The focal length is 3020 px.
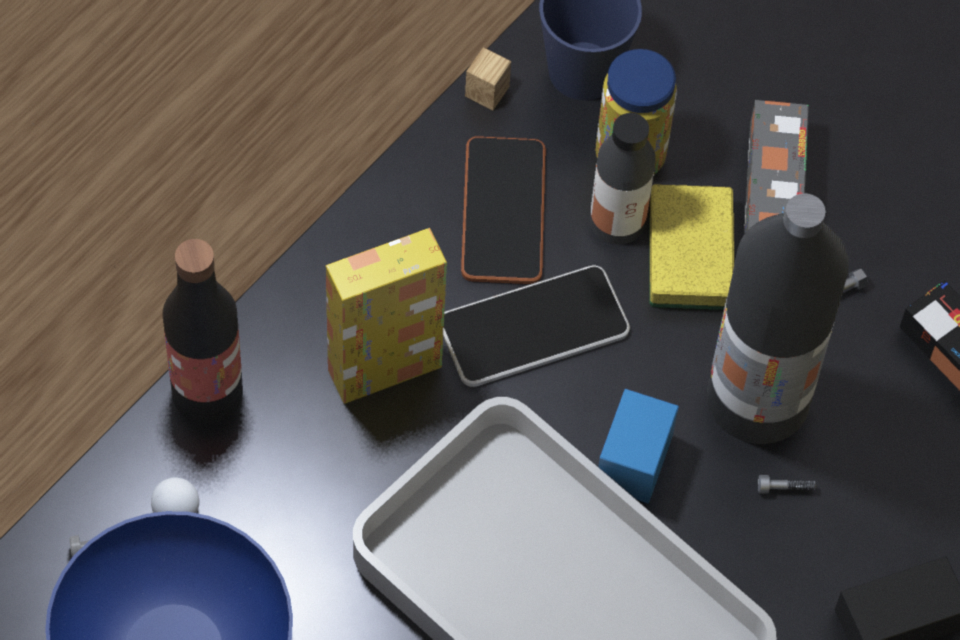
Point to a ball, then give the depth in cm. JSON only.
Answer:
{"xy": [175, 496], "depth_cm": 246.0}

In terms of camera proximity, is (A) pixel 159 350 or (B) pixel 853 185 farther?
(A) pixel 159 350

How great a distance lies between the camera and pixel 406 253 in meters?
2.413

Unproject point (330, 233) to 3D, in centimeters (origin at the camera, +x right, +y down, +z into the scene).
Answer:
(-13.0, -7.5, 262.9)

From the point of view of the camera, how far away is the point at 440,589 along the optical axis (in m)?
2.468

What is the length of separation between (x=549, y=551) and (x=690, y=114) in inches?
17.72

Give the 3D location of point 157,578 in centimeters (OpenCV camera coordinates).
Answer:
(-26.2, 21.0, 245.6)

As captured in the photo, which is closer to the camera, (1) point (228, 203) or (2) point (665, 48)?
(2) point (665, 48)

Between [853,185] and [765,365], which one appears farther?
[853,185]

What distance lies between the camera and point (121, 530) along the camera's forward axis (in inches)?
95.63

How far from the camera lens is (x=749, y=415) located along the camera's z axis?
8.216 feet

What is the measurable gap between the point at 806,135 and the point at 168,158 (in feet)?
3.815

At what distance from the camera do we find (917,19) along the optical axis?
275.9cm

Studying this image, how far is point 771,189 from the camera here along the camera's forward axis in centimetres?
261.8

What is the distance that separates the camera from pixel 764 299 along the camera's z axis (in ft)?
7.686

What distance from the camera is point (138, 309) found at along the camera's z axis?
11.499ft

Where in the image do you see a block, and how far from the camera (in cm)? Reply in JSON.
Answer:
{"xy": [488, 78], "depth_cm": 266.0}

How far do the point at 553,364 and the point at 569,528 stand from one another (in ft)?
0.509

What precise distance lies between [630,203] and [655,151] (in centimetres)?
7.5
